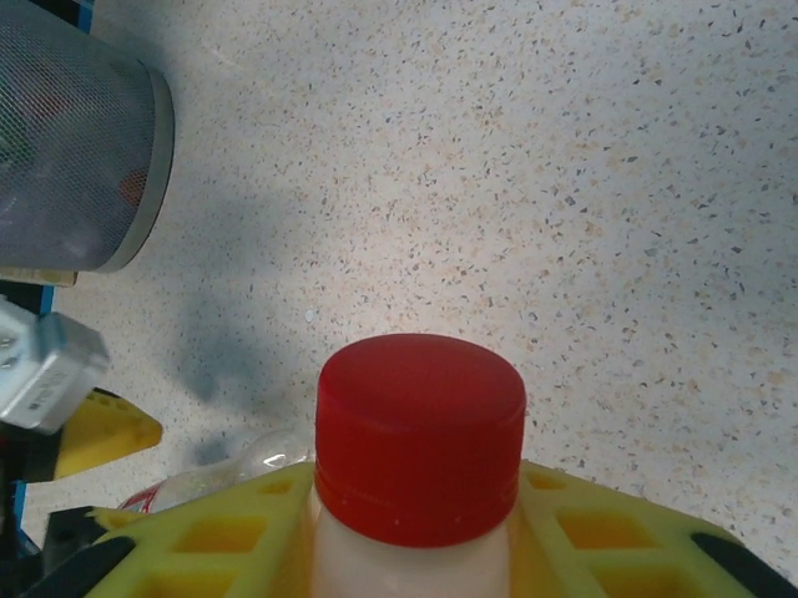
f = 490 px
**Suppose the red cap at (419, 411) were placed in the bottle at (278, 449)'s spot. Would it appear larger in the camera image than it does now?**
no

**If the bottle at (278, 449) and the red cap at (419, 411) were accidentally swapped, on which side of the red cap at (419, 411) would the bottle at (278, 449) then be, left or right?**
right

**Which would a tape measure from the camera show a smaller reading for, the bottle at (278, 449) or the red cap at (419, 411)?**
the red cap

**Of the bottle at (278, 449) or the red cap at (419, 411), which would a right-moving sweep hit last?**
the red cap

